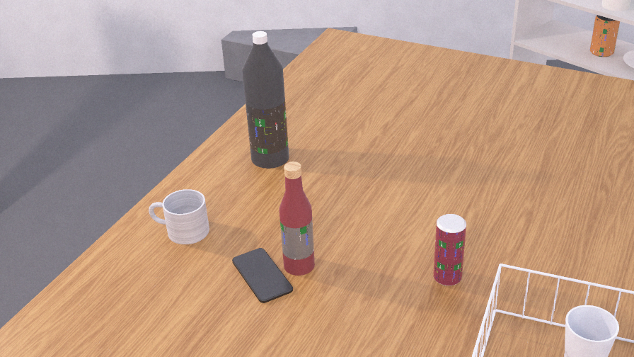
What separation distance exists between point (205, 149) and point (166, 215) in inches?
13.57

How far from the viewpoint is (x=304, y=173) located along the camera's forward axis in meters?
1.81

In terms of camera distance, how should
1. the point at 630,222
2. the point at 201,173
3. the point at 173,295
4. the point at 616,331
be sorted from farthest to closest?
the point at 201,173 > the point at 630,222 > the point at 173,295 > the point at 616,331

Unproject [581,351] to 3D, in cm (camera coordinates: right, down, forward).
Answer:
(40.9, 26.8, 124.7)

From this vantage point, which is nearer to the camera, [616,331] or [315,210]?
[616,331]

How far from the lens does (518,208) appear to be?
167.6cm

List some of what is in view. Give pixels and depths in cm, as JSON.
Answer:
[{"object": "bottle", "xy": [265, 105], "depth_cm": 173.8}, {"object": "can", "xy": [449, 249], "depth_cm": 143.9}, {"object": "mug", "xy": [185, 223], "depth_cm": 159.2}]

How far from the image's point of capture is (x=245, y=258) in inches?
61.68

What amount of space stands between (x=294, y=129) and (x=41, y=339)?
2.638 feet

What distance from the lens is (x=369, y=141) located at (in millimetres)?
1910

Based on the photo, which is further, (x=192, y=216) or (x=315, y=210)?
(x=315, y=210)

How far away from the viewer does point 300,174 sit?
1.43 m

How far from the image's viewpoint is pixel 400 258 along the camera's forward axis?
1563 millimetres

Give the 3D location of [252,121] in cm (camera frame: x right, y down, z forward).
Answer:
(-14.3, -12.5, 177.5)

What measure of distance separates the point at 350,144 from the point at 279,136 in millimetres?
196

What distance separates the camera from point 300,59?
2.27 metres

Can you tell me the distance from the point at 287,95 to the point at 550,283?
2.954ft

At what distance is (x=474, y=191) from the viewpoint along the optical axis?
1.73m
